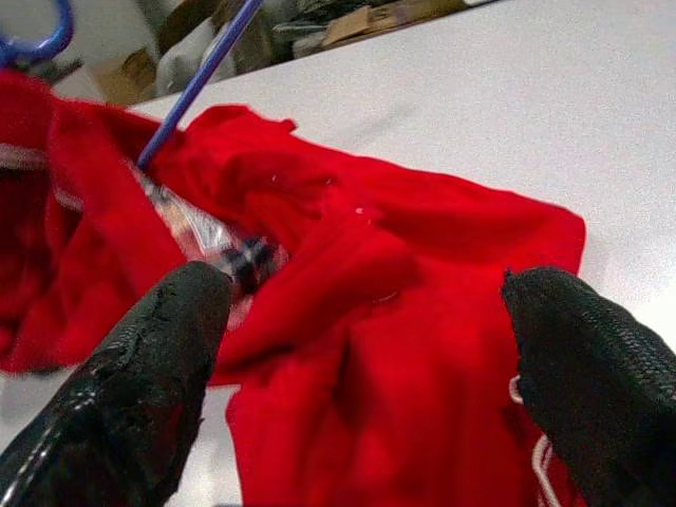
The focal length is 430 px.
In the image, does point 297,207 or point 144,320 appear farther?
point 297,207

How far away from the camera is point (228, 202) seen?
10.31 inches

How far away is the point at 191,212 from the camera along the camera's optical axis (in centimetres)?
23.8

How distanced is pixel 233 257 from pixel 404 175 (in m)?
0.125

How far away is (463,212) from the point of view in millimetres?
222

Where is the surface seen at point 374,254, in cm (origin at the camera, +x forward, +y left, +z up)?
(17.9, -1.6, -0.2)

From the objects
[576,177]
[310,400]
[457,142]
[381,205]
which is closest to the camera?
[310,400]

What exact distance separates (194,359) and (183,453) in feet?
0.049

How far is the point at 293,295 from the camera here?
0.586 feet

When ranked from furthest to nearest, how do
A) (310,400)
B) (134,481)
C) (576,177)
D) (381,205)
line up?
(576,177) → (381,205) → (310,400) → (134,481)

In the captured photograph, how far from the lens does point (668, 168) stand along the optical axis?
27.0 centimetres

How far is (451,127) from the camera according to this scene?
15.44 inches

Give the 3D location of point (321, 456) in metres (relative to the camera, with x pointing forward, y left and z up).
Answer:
(0.147, 0.005, -0.072)

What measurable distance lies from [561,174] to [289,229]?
7.74 inches

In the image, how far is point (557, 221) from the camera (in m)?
0.221

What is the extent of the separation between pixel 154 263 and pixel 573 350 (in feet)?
0.591

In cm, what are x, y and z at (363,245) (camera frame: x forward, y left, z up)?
(18.1, -1.1, 0.1)

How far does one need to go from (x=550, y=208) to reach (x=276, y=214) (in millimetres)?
152

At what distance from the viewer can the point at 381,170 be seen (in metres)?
0.294

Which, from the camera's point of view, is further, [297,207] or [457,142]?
[457,142]

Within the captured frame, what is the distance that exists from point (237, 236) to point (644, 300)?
214mm

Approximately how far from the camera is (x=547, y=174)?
30.2 cm
